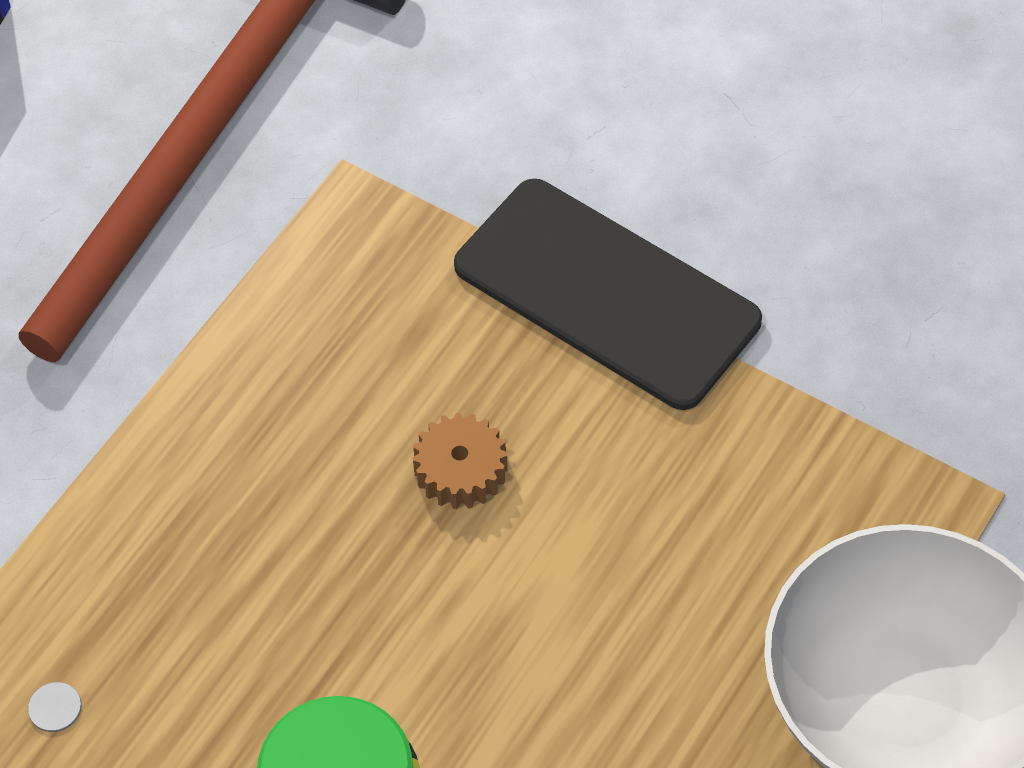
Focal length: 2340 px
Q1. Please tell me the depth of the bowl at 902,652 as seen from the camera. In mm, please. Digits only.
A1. 1121

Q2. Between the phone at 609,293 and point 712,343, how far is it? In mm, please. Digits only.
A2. 62

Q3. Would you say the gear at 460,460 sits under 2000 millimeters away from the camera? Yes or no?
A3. Yes.

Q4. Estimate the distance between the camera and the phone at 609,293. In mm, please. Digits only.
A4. 1230

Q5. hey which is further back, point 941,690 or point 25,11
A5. point 25,11

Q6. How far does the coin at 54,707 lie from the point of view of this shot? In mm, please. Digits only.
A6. 1117

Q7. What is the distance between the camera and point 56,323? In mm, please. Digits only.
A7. 1209

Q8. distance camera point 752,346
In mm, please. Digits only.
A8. 1222

